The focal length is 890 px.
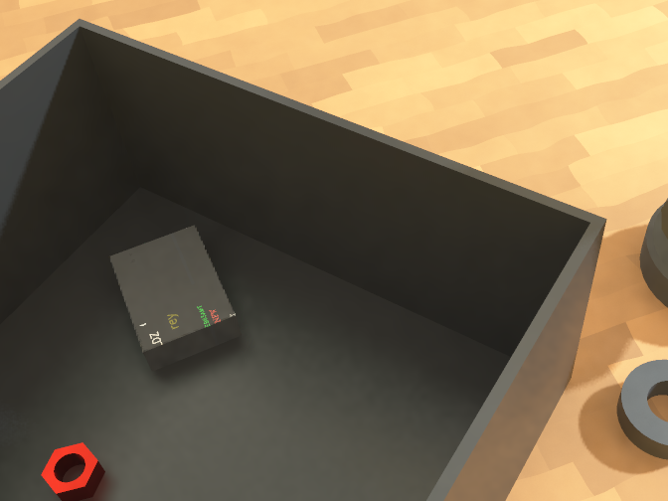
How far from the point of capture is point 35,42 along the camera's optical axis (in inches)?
36.19

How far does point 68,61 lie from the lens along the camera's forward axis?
645mm

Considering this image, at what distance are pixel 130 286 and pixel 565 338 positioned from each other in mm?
323

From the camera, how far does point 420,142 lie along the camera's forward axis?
779 mm

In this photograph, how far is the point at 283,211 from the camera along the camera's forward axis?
2.178ft

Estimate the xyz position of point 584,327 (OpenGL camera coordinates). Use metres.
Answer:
(0.184, -0.056, -0.643)

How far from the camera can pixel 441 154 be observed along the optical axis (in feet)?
2.518

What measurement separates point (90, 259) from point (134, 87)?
0.150 meters

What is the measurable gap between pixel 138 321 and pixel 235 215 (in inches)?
4.71

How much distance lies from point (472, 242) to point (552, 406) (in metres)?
0.127

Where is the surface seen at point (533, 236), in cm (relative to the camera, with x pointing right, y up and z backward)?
(11.8, 0.9, -52.2)

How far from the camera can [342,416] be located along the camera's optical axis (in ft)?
2.009

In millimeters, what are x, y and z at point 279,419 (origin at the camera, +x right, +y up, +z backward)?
(-37, -117, -615)

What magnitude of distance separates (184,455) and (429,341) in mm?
189

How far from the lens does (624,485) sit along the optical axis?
0.564m

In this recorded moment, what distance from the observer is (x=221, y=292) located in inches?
25.80

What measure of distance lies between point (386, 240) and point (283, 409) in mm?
137

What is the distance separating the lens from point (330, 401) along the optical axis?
621mm
